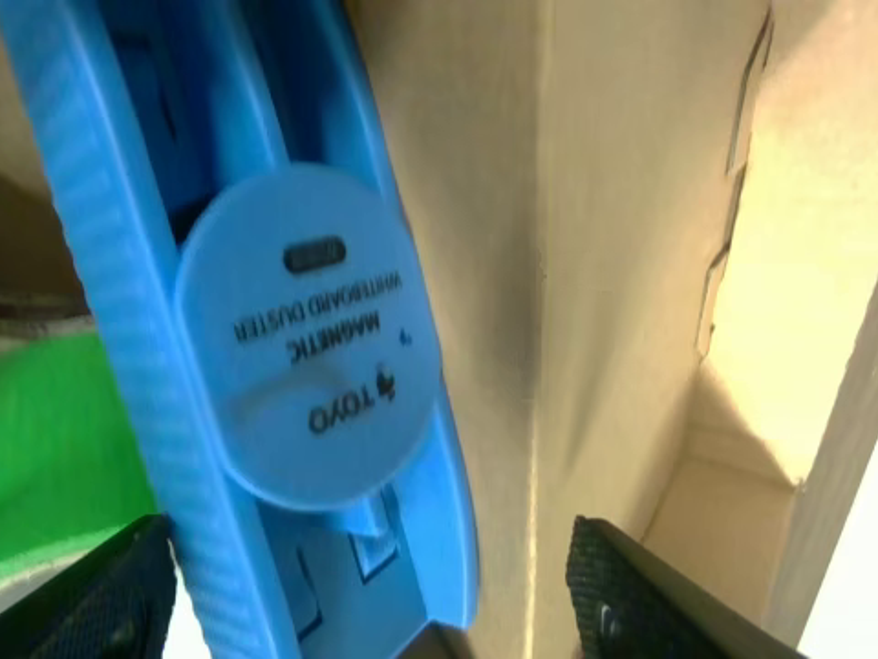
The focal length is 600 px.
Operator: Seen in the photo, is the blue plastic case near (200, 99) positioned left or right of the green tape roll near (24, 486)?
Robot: right
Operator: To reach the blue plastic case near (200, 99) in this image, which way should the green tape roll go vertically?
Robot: up
